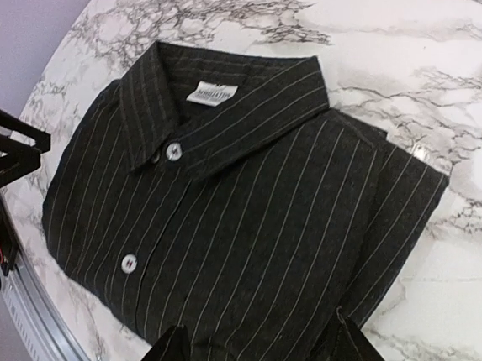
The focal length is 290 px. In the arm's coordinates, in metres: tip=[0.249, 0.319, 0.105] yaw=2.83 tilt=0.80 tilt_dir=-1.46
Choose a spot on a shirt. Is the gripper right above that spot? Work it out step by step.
Shirt: at (240, 212)
Spot straight below the gripper: (293, 314)
Offset right in the image ~ -0.028 m
Offset up in the image ~ 0.057 m
Image right, in the arm's axes = (cos(yaw), sin(yaw)) = (cos(2.83), sin(2.83)) = (-0.952, 0.307)
Image up, in the arm's axes = (-sin(yaw), cos(yaw)) = (-0.307, -0.952)
Move = offset right * image right + offset up * image up = -0.028 * (-0.952, 0.307) + 0.057 * (-0.307, -0.952) = (0.009, -0.063) m
New position = tip + move = (0.249, 0.319) + (0.009, -0.063) = (0.258, 0.256) m
Distance to move = sqrt(0.009**2 + (-0.063)**2) = 0.064 m
Lined up (within 0.02 m)? 0.064 >= 0.02, so no
